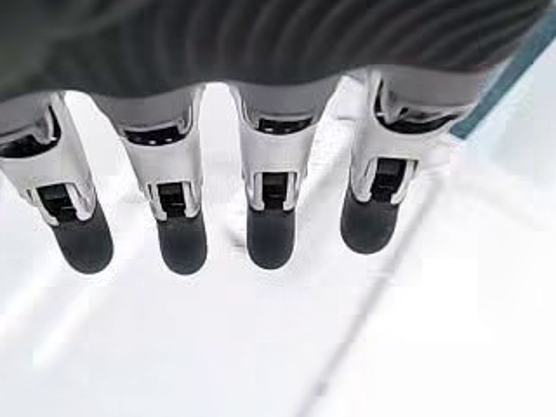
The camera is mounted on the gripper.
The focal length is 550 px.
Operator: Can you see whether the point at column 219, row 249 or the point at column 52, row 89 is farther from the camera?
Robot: the point at column 219, row 249
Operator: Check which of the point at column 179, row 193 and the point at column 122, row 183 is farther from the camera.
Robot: the point at column 122, row 183
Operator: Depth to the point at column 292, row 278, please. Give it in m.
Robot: 0.636 m
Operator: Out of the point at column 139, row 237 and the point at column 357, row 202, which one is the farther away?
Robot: the point at column 139, row 237
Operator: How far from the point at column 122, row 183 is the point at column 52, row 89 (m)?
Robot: 0.560 m
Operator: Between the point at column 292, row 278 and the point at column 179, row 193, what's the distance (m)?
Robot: 0.506 m
